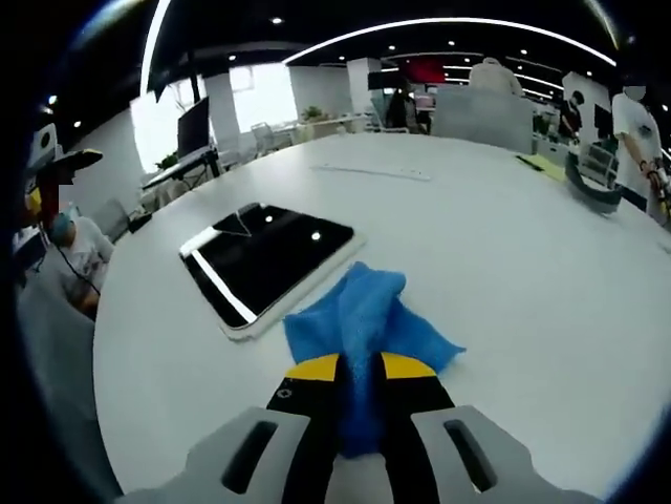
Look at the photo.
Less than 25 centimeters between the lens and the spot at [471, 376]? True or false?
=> True
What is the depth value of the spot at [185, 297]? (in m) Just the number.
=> 0.186
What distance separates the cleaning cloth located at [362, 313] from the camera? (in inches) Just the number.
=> 4.7
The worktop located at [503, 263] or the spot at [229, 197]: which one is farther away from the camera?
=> spot at [229, 197]
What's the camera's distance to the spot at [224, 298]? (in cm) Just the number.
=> 17.3
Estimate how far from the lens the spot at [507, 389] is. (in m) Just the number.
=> 0.090
